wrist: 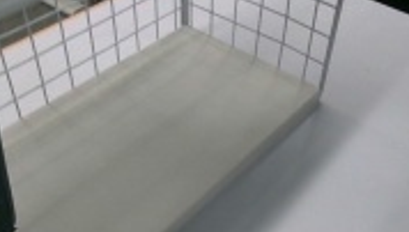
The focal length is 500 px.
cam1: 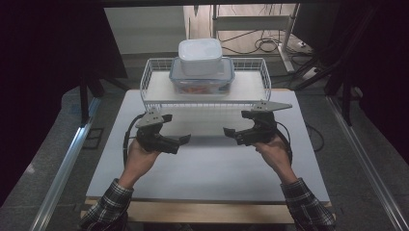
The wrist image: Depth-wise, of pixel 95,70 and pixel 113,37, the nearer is pixel 95,70.
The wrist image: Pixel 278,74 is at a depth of 432 millimetres.
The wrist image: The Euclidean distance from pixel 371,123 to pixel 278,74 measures 87 millimetres.
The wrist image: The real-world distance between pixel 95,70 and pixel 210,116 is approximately 109 millimetres.
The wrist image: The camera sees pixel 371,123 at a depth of 410 millimetres.
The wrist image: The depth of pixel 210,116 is 387 millimetres.
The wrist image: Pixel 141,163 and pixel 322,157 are 138 millimetres apart.
